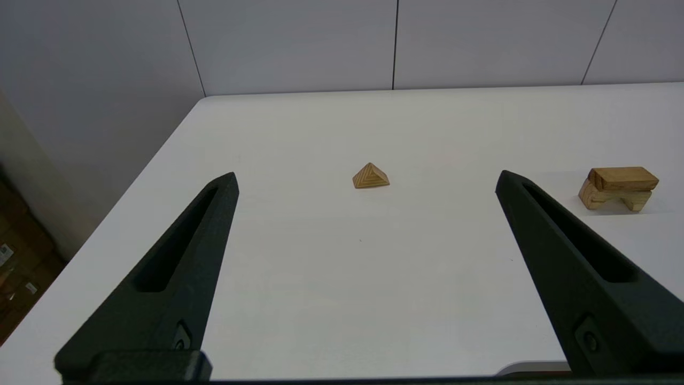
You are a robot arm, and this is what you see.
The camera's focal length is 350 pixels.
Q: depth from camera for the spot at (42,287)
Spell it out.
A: one hundred three centimetres
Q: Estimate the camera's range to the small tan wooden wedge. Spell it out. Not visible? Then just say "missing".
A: forty-six centimetres
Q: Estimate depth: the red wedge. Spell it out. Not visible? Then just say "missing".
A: missing
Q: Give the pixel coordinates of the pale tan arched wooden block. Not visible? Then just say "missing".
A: (607,195)
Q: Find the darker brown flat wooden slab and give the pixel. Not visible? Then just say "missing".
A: (623,178)
